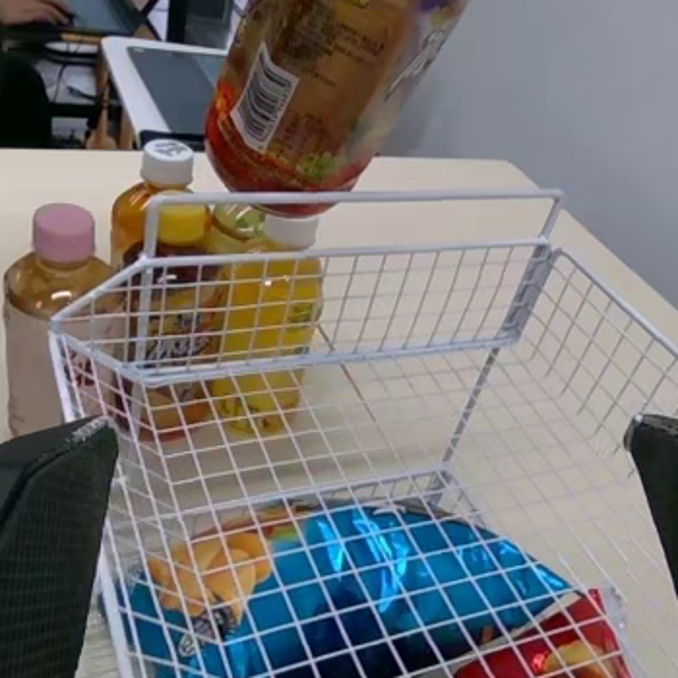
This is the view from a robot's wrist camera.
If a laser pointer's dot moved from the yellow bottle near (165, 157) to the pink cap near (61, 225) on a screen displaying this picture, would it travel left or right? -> left
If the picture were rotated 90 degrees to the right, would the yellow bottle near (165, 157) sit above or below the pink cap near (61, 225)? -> below
